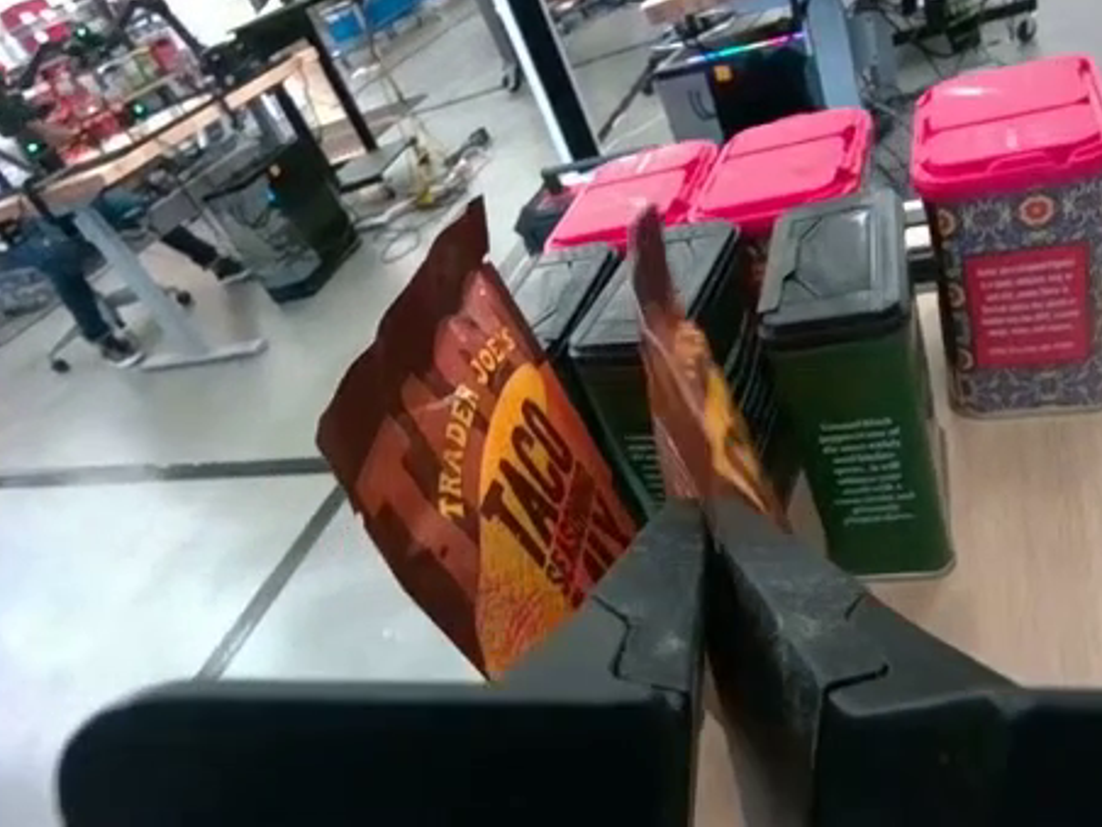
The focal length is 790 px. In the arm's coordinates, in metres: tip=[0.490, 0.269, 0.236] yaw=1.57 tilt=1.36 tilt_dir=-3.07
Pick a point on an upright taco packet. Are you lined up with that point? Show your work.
Upright taco packet: pixel (486, 491)
Spot straight below the gripper: below the picture
Error right in the picture ≈ -0.040 m
Error up in the picture ≈ 0.030 m
Picture right, in the arm's axes = (cos(yaw), sin(yaw)) = (cos(1.57), sin(1.57)) = (0.001, 1.000)
Picture up, in the arm's axes = (-sin(yaw), cos(yaw)) = (-1.000, 0.001)
Move = error right × picture right + error up × picture up = -0.040 × (0.001, 1.000) + 0.030 × (-1.000, 0.001) = (-0.030, -0.040) m
New position = tip + move = (0.490, 0.269) + (-0.030, -0.040) = (0.460, 0.229) m
Length of the move = √((-0.030)² + (-0.040)²) = 0.050 m
Lined up (within 0.02 m)? 0.050 ≥ 0.02, so no
